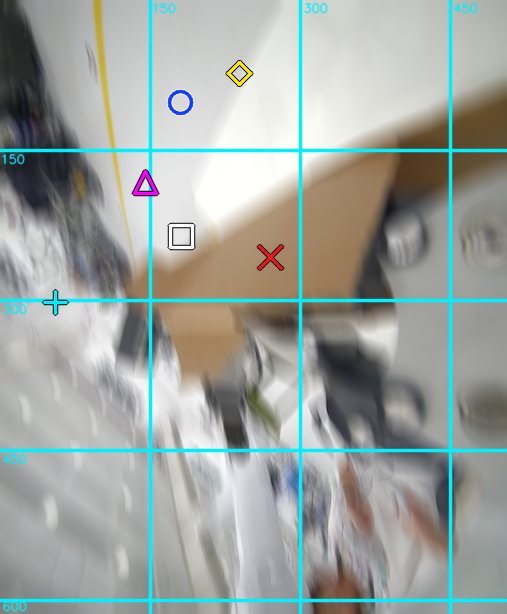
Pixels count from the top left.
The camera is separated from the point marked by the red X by 89 millimeters.
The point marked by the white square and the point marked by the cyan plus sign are 2898 millimeters apart.
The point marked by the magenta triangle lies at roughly 1766 millimeters from the camera.
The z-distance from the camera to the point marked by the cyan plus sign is 3483 millimeters.
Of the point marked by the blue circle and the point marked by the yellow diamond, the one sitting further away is the point marked by the blue circle.
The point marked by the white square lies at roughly 1985 millimeters from the camera.
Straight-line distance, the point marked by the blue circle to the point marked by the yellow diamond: 392 millimeters.
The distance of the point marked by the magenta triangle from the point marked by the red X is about 2088 millimeters.
